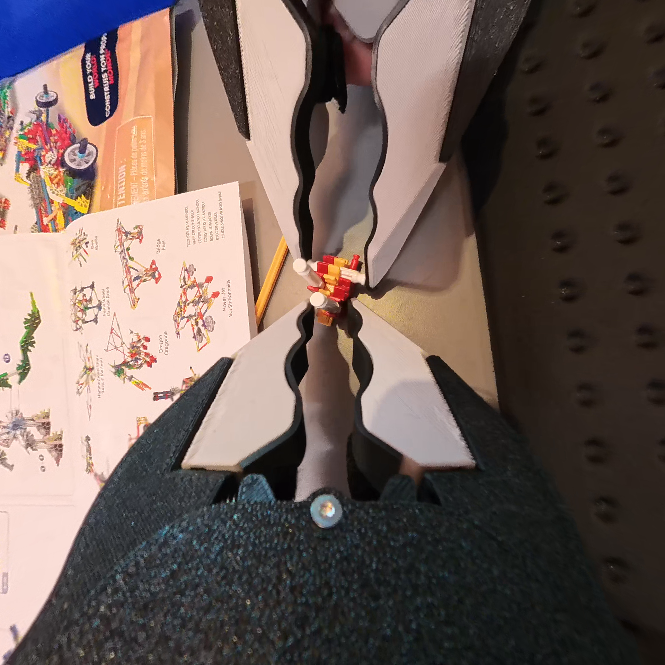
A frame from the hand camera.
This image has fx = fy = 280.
From where the picture was taken, the point at (37, 165) is about two hundred nineteen millimetres away.
Between the point at (434, 343) and the point at (407, 171), the distance is eighty-three millimetres.
Comparing the point at (542, 213) and the point at (139, 52), the more distant object is the point at (139, 52).
The z-distance from the camera to the point at (407, 171) is one hundred one millimetres.
A string stretched from the point at (640, 311) to the point at (542, 213) would measure fifty-four millimetres.
